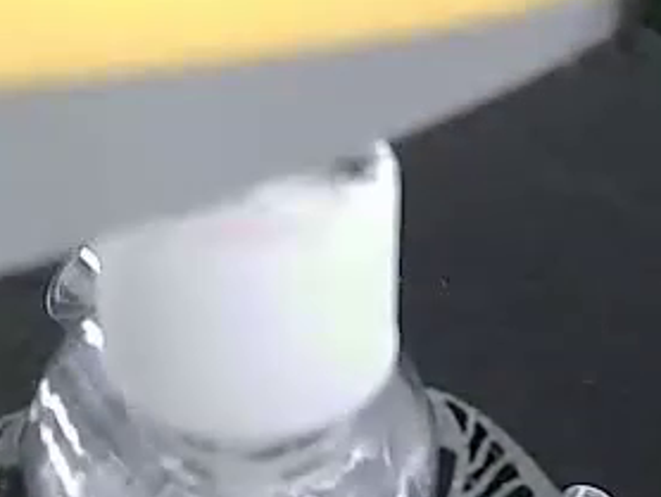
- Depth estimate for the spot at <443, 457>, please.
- Its depth is about 12 cm.
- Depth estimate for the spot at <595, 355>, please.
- Its depth is about 37 cm.
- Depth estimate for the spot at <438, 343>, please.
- Its depth is about 36 cm.
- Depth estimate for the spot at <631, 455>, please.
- Its depth is about 35 cm.
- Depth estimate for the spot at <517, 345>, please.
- Its depth is about 37 cm.
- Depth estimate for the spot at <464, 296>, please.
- Its depth is about 38 cm.
